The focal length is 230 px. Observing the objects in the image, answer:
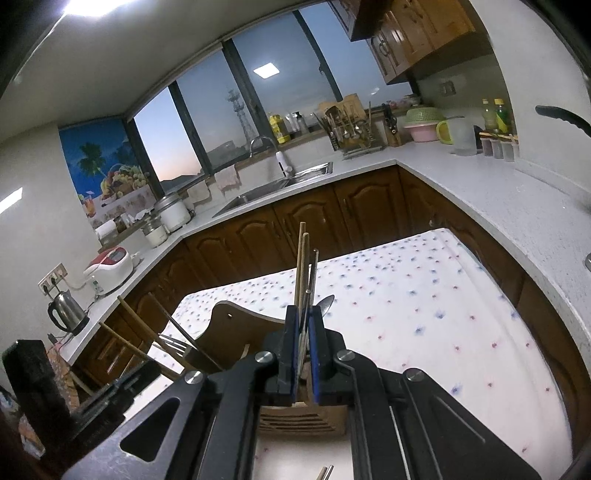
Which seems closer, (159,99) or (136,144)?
(159,99)

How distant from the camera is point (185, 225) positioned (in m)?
1.708

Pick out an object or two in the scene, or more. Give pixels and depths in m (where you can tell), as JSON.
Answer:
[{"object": "holder", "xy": [236, 325], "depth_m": 0.204}, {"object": "spoon bowl", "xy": [327, 305]}]

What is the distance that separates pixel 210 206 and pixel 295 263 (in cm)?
100.8

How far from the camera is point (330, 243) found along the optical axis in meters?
1.309

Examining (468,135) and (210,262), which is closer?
(468,135)

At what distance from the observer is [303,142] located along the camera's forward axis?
151.7 cm

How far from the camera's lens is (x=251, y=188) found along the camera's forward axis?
1.752 meters

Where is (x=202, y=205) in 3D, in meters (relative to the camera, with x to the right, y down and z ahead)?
(-0.882, -0.432, 1.881)

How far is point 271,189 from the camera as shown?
1448 millimetres

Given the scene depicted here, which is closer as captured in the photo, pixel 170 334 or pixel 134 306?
pixel 170 334

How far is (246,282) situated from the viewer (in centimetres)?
60.7

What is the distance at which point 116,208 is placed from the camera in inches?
58.80

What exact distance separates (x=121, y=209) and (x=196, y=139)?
95.3 centimetres

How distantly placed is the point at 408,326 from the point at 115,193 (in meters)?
2.288

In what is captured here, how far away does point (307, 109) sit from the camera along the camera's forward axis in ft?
5.093

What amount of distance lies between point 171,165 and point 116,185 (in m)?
0.611

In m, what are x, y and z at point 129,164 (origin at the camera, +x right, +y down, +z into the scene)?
(-1.728, -0.900, 1.673)
